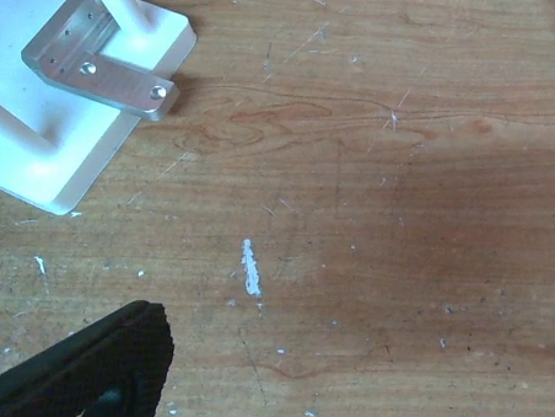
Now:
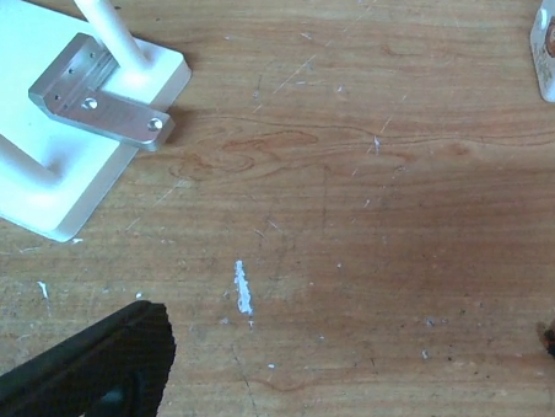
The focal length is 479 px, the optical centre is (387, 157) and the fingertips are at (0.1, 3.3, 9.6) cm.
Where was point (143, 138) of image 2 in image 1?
[145, 107]
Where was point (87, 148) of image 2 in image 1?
[86, 116]
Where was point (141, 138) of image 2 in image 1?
[144, 107]
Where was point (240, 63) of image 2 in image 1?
[248, 29]
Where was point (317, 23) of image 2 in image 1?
out of view
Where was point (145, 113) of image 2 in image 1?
[148, 80]
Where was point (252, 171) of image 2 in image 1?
[261, 145]
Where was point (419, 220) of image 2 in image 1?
[438, 201]
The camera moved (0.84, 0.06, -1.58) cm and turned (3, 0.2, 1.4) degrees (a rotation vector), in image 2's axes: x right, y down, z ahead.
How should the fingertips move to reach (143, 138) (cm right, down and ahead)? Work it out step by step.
Same point in image 1: (145, 107)
Lens distortion: small
With the camera's turn undone = (145, 107) rotated by (-3, -0.2, -1.4) degrees = (143, 138)
Disparity in x = 143 − 143 = 0 px, too small to triangulate
Depth ≈ 24.5 cm
Right of the camera = (x − centre x) × depth ÷ focal length = (143 − 387) × 24.5 ÷ 479 = -12.5 cm
Down from the camera = (y − centre y) × depth ÷ focal length = (138 − 157) × 24.5 ÷ 479 = -1.0 cm
Offset = (right, down, depth) − fingertips = (-12.5, -1.0, 24.5) − (0.1, 3.3, 9.6) = (-12.6, -4.3, 14.9) cm
Would closing now pinch that exact spot? no
